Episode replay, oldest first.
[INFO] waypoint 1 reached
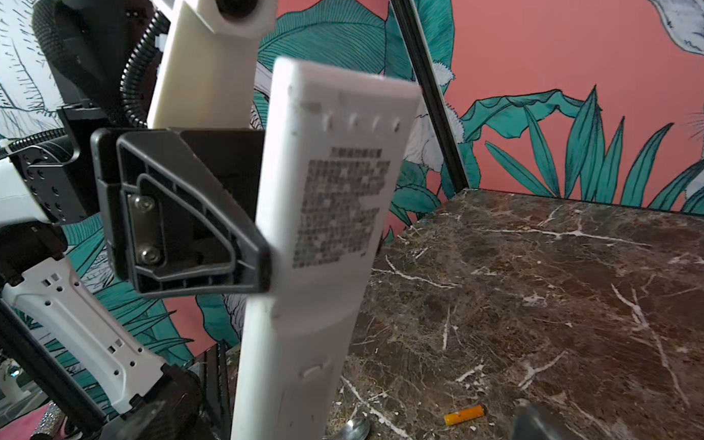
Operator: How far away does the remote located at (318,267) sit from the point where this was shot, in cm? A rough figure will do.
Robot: 12 cm
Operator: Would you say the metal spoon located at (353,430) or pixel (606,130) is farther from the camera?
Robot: pixel (606,130)
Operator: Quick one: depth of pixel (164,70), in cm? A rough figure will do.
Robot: 15 cm
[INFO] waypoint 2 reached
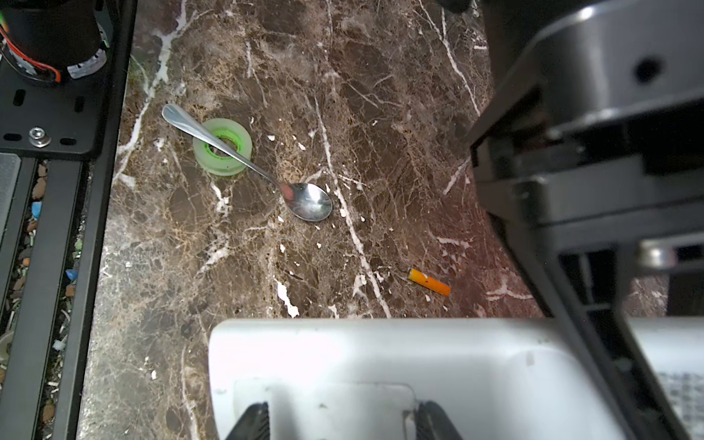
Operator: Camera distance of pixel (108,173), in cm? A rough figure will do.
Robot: 27 cm
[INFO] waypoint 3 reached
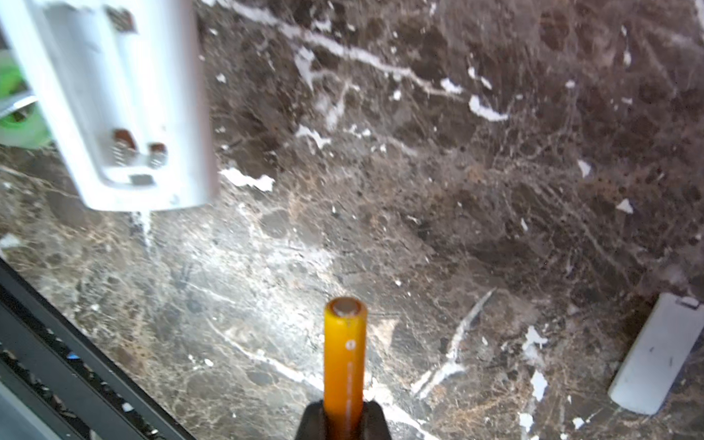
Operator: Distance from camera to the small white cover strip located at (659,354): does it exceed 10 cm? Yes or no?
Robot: yes
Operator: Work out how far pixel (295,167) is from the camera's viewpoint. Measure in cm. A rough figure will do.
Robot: 19 cm
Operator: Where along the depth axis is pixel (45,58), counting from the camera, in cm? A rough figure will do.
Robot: 9 cm
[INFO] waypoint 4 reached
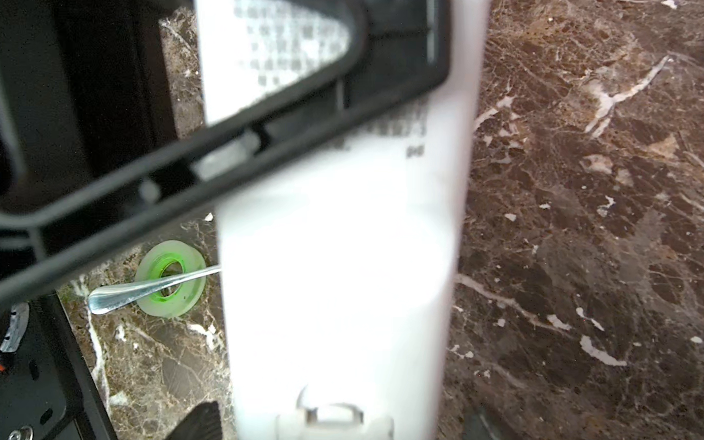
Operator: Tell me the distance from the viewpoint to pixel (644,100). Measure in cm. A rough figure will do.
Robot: 22 cm
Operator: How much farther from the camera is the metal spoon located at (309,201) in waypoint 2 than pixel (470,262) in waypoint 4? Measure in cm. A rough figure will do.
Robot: 10 cm
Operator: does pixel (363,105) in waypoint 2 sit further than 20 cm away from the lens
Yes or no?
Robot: yes
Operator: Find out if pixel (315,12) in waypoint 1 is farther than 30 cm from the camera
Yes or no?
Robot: yes
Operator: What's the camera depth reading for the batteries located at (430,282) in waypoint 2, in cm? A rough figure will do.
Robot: 33 cm
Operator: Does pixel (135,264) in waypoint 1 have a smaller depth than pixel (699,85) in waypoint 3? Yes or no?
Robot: yes
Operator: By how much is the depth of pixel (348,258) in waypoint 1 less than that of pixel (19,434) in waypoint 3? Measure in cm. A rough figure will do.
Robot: 9 cm
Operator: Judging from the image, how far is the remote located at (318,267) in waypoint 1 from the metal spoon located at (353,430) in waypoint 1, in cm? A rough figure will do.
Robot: 37 cm
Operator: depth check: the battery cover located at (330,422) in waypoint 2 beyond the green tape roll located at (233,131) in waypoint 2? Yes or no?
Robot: no
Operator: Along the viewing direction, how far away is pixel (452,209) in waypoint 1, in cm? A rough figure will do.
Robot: 84 cm
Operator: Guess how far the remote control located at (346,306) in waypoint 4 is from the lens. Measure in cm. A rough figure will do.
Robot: 7 cm
